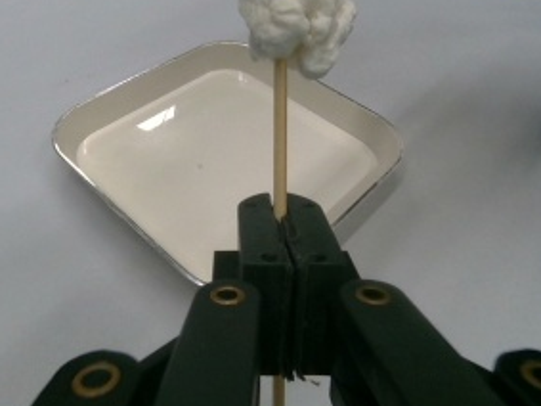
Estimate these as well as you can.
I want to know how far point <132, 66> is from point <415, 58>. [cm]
22 centimetres.
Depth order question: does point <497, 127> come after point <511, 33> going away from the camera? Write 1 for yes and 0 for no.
0
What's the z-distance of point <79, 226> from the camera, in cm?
19 centimetres.
